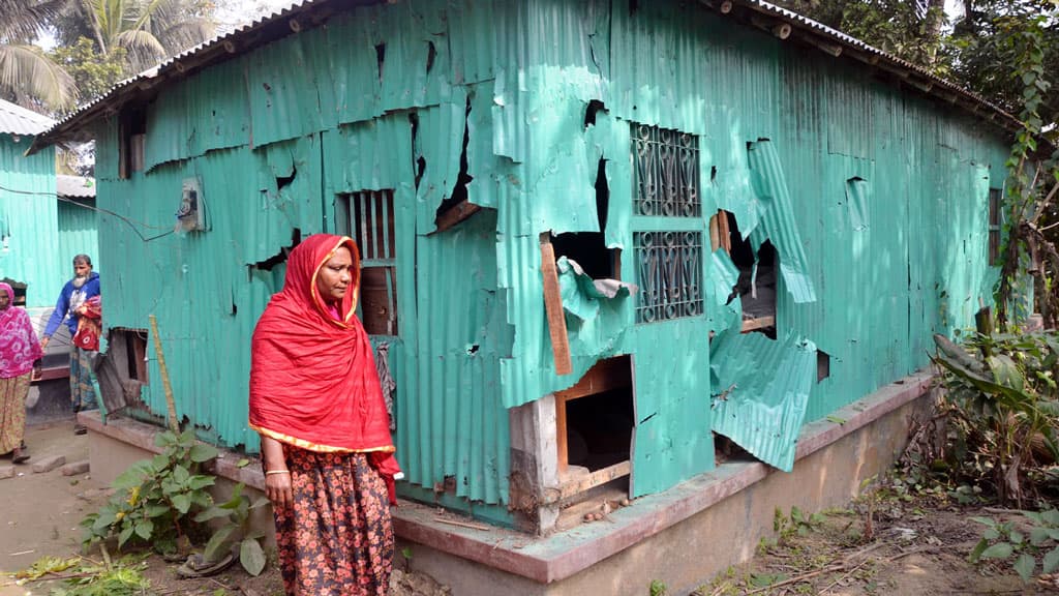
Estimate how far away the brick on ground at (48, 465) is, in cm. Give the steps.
Edges: (31, 469), (65, 459)
True size ~ 40.2 cm
Size in the image = sqrt((65 - 31)**2 + (469 - 459)**2) = 35 px
Focal length ~ 730 px
Distance from the camera = focal length * true size / size in the image = 730 * 40.2 / 35 = 838.5 cm
